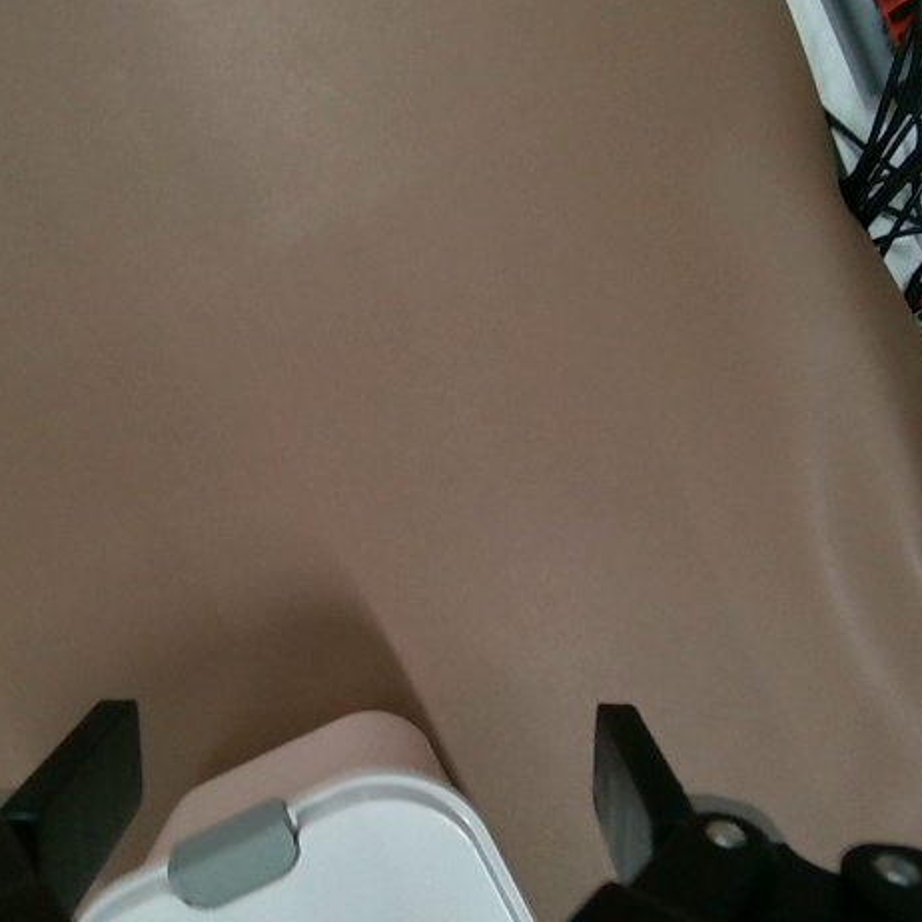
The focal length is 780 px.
- How much reach is still needed along the approach axis to get level with the lid? (Unit: centimeters)
- Looks like 21.4 centimeters.
- how much up/down does the arm need to go, in the end effector's frame, to face the lid straight on
(Unit: centimeters)
- About 15.8 centimeters down.
